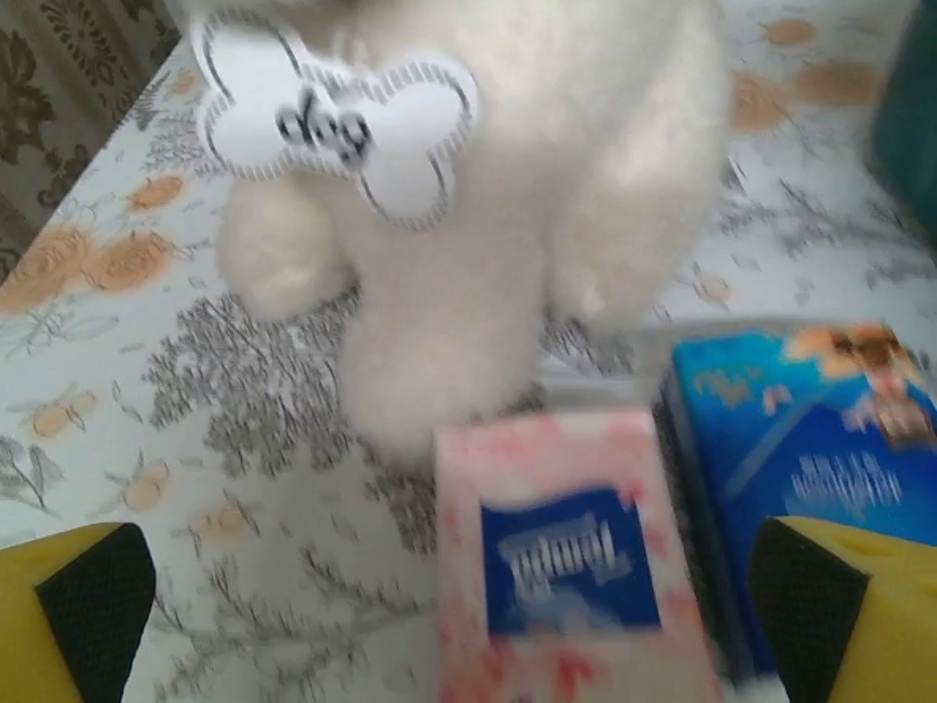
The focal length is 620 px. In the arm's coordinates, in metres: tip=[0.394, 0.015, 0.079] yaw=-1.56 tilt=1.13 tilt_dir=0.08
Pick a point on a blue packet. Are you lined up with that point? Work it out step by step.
Blue packet: pixel (803, 434)
Where the gripper would land if lowered vertically: (471, 608)
Offset right in the image ≈ 0.073 m
Offset up in the image ≈ 0.032 m
Image right, in the arm's axes = (cos(yaw), sin(yaw)) = (cos(-1.56), sin(-1.56)) = (0.011, -1.000)
Image up, in the arm's axes = (-sin(yaw), cos(yaw)) = (1.000, 0.011)
Move = offset right * image right + offset up * image up = 0.073 * (0.011, -1.000) + 0.032 * (1.000, 0.011) = (0.033, -0.073) m
Target = tip + move = (0.394, 0.015) + (0.033, -0.073) = (0.427, -0.058) m
Length of the move = sqrt(0.033^2 + (-0.073)^2) = 0.080 m
Lined up (within 0.02 m)? 0.080 >= 0.02, so no
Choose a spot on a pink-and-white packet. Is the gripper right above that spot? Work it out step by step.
Pink-and-white packet: pixel (573, 561)
Where the gripper would land if lowered vertically: (471, 608)
Offset right in the image ≈ 0.021 m
Offset up in the image ≈ 0.009 m
Image right, in the arm's axes = (cos(yaw), sin(yaw)) = (cos(-1.56), sin(-1.56)) = (0.011, -1.000)
Image up, in the arm's axes = (-sin(yaw), cos(yaw)) = (1.000, 0.011)
Move = offset right * image right + offset up * image up = 0.021 * (0.011, -1.000) + 0.009 * (1.000, 0.011) = (0.009, -0.021) m
Target = tip + move = (0.394, 0.015) + (0.009, -0.021) = (0.403, -0.006) m
Length of the move = sqrt(0.009^2 + (-0.021)^2) = 0.023 m
Lined up (within 0.02 m)? 0.023 >= 0.02, so no
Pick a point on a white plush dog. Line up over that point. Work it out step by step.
White plush dog: pixel (478, 165)
Where the gripper would land if lowered vertically: (471, 608)
Offset right in the image ≈ 0.010 m
Offset up in the image ≈ 0.071 m
Image right, in the arm's axes = (cos(yaw), sin(yaw)) = (cos(-1.56), sin(-1.56)) = (0.011, -1.000)
Image up, in the arm's axes = (-sin(yaw), cos(yaw)) = (1.000, 0.011)
Move = offset right * image right + offset up * image up = 0.010 * (0.011, -1.000) + 0.071 * (1.000, 0.011) = (0.071, -0.009) m
Target = tip + move = (0.394, 0.015) + (0.071, -0.009) = (0.465, 0.006) m
Length of the move = sqrt(0.071^2 + (-0.009)^2) = 0.072 m
Lined up before the move (within 0.02 m)? 0.072 >= 0.02, so no
